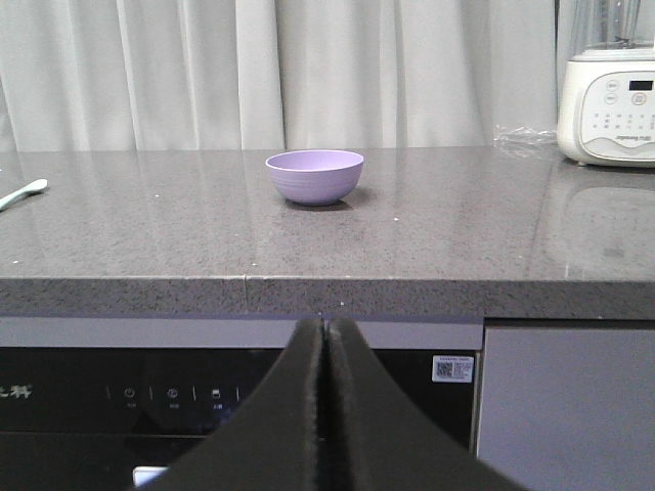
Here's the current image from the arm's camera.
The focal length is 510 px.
**Question:** Find the distance between the spot at <650, 240> and the spot at <242, 44>. Answer in centimeters. Roughly is fine.
**Answer:** About 78 centimetres.

**Question:** Find the distance between the spot at <38, 48> and the spot at <286, 56>. Answer in centimeters. Roughly is fine.
**Answer:** About 51 centimetres.

**Question:** Find the distance between the spot at <201, 420> and the spot at <150, 421>. Answer in centimeters. Roughly is fine.
**Answer:** About 5 centimetres.

**Question:** I want to know how far the spot at <242, 44> is from the camera. Answer in centimeters. Roughly is fine.
**Answer:** It's 100 centimetres away.

**Question:** The spot at <201, 420> — depth? Answer in centimeters. Roughly is fine.
**Answer:** Somewhere near 53 centimetres.

**Question:** How far into the scene is the spot at <553, 423>, counting from the camera? Answer in centimeters. Roughly is fine.
**Answer:** I'd say 51 centimetres.

**Question:** depth of the spot at <150, 421>
Answer in centimeters. Roughly is fine.
**Answer:** Approximately 54 centimetres.

**Question:** Check whether the distance from the camera to the spot at <38, 48> is below 60 centimetres.
**Answer:** no

